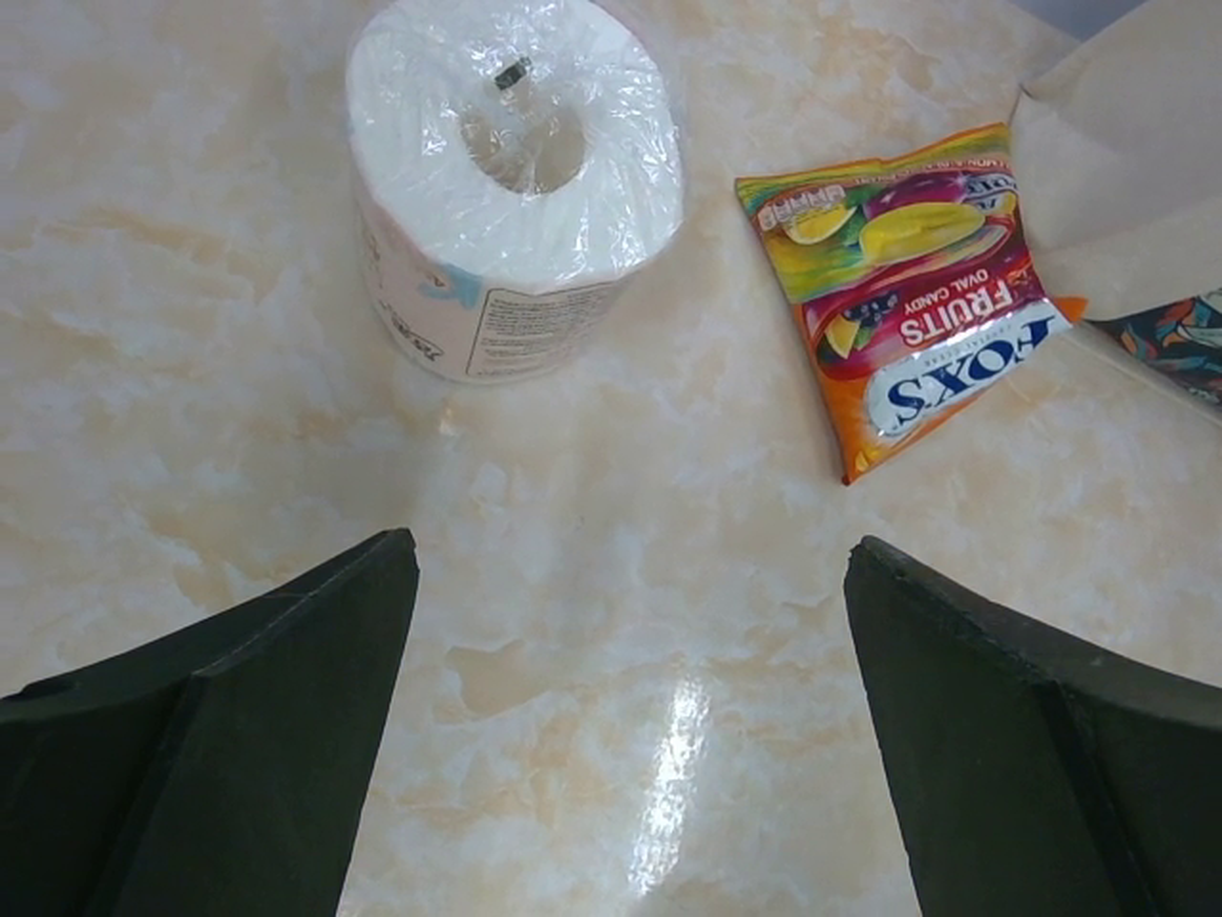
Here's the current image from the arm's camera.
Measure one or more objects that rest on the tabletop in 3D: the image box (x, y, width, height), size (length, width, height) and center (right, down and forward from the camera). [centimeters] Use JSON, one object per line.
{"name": "orange candy bag", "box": [737, 124, 348, 359], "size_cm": [15.0, 11.3, 8.3], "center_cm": [14.3, -7.8, 34.4]}

